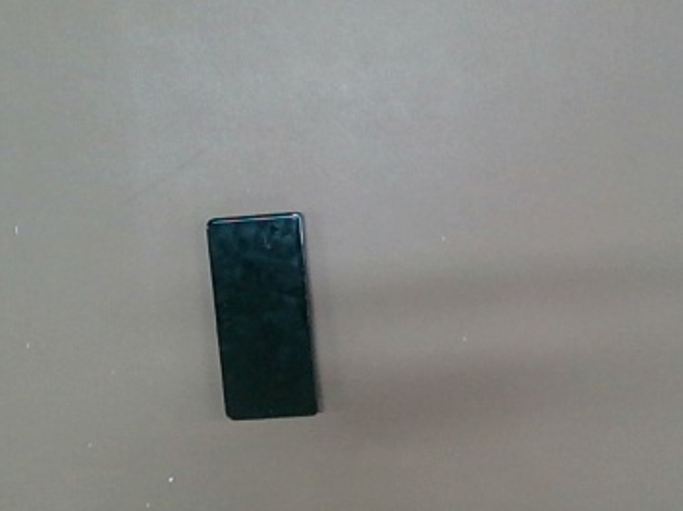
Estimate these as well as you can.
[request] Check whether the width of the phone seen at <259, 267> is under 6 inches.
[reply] Yes
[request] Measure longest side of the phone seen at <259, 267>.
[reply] 6.1 inches
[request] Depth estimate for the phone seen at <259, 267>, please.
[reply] 22.3 inches
